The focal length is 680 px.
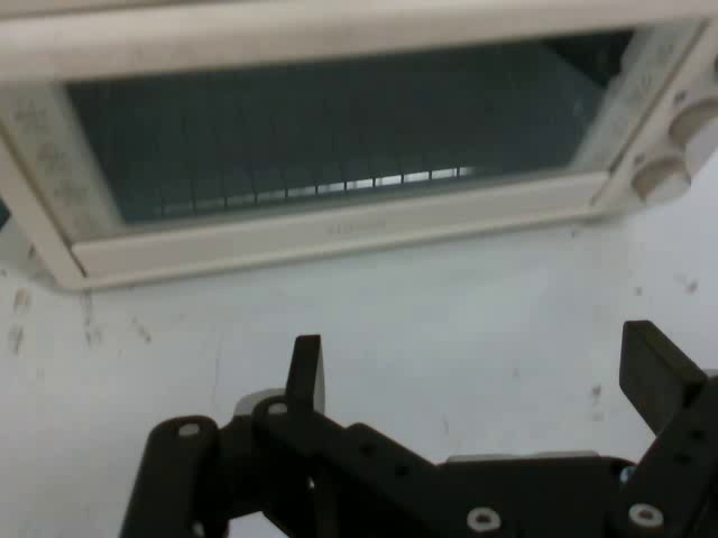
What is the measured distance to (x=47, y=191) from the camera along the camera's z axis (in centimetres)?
38.7

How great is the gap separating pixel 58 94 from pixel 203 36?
11.0 centimetres

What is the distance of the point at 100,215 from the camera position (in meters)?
0.419

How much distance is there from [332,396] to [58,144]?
9.38 inches

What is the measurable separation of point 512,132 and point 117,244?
0.269 meters

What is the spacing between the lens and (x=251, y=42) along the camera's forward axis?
25.9 cm

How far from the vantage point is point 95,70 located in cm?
25.7

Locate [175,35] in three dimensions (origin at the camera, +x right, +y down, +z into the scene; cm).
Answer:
(-6.8, -8.6, 25.1)

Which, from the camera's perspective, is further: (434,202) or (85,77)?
(434,202)

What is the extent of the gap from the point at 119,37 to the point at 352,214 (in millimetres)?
246

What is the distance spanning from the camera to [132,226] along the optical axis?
442 mm

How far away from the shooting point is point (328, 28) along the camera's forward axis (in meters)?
0.260

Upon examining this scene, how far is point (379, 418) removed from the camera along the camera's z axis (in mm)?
468

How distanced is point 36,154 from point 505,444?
340mm

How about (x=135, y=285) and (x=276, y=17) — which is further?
(x=135, y=285)

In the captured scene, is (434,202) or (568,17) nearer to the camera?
(568,17)

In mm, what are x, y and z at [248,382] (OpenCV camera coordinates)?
(-78, 80, 474)

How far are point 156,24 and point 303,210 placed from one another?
0.227 meters

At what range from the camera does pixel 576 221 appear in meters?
0.569

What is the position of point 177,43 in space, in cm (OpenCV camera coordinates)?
(-6.7, -8.4, 25.3)

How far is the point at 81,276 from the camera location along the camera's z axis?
47.0 centimetres
